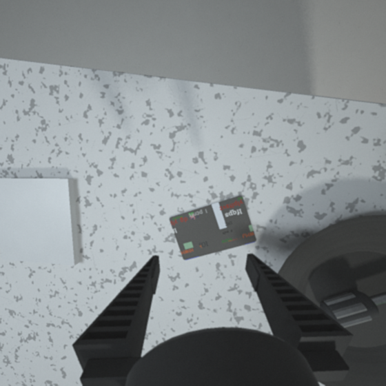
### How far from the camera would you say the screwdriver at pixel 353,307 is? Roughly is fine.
The range from the camera to the screwdriver at pixel 353,307 is 0.14 m.

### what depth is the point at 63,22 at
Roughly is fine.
The z-distance from the camera to the point at 63,22 is 0.89 m.

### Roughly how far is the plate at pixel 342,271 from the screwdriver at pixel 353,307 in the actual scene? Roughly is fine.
Between the plate at pixel 342,271 and the screwdriver at pixel 353,307, the distance is 0.03 m.

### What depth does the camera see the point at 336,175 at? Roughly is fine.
The point at 336,175 sits 0.15 m from the camera.

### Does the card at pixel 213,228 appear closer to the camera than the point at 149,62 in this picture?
yes

